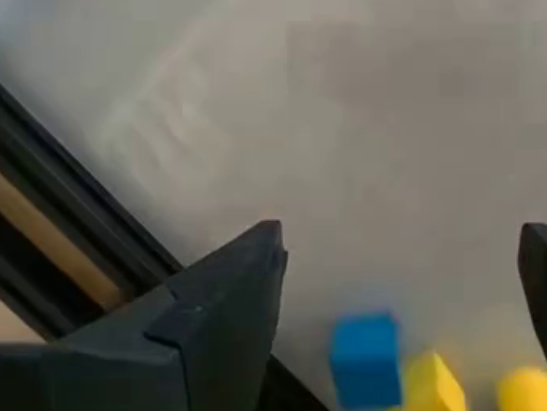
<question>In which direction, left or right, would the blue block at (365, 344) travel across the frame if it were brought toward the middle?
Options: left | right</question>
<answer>left</answer>
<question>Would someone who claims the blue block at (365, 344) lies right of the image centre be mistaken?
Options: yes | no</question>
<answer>no</answer>
